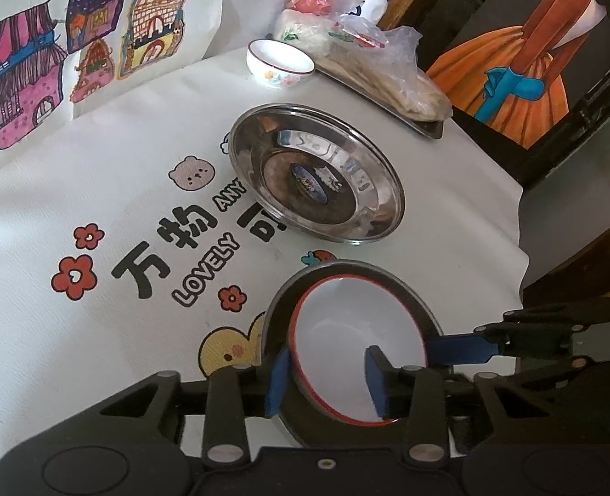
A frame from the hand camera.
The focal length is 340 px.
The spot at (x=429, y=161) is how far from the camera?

44.4 centimeters

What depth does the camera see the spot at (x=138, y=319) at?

18.9 centimeters

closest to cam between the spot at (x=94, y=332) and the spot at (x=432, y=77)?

the spot at (x=94, y=332)

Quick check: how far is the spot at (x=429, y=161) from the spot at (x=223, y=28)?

33.1 centimeters

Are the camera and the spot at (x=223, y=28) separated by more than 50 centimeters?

no

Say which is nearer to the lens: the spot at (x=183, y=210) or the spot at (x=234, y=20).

the spot at (x=183, y=210)

